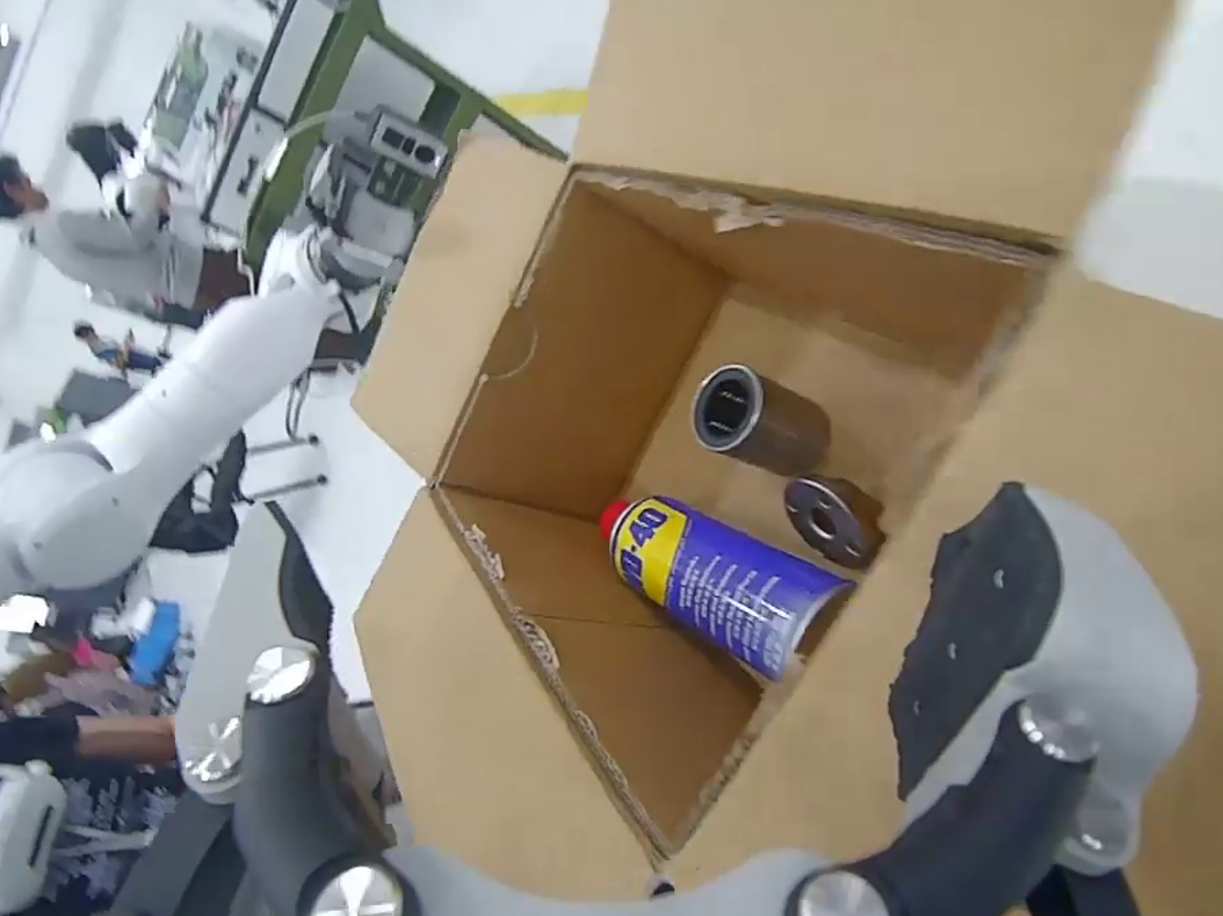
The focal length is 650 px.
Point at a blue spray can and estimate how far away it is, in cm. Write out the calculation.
Pixel: (721, 588)
Edge pixels: (688, 632), (739, 531)
Size in the image = √((739 - 688)² + (632 - 531)²) = 113 px
Actual size ≈ 6.5 cm
Depth = focal length · actual size / size in the image = 650 · 6.5 / 113 = 37.4 cm
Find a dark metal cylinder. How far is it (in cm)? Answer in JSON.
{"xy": [763, 422], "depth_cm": 35.4}
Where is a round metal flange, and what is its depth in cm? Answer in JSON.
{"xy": [828, 516], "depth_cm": 34.8}
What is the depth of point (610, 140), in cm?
35.7
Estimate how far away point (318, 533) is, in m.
2.839
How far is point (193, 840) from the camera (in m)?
0.073
